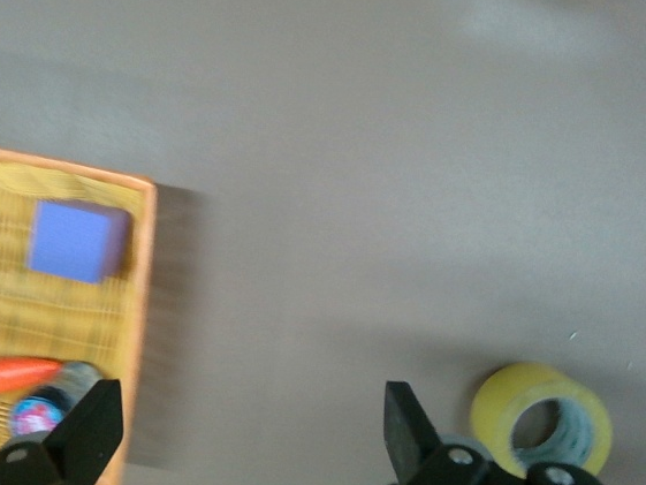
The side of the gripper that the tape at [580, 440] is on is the right.
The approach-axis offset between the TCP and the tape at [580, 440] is 23.9 cm.
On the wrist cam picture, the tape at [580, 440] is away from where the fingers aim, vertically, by 14.9 cm down.
